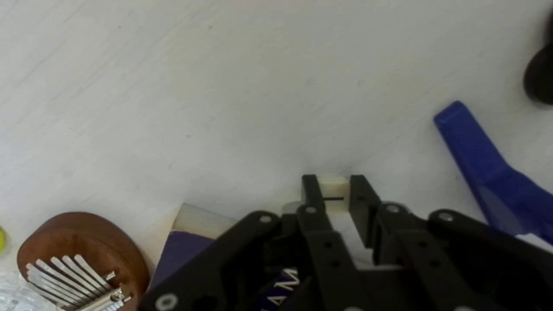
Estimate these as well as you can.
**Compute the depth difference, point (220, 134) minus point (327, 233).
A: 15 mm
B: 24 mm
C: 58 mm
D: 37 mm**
C

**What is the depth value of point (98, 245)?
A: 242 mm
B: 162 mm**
B

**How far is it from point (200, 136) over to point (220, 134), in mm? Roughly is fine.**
10 mm

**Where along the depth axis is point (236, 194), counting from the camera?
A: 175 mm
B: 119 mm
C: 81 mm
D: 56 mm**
A

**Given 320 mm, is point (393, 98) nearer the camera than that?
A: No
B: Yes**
B

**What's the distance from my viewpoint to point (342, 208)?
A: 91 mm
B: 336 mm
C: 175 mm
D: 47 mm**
C

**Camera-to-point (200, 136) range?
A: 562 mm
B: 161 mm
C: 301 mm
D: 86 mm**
B

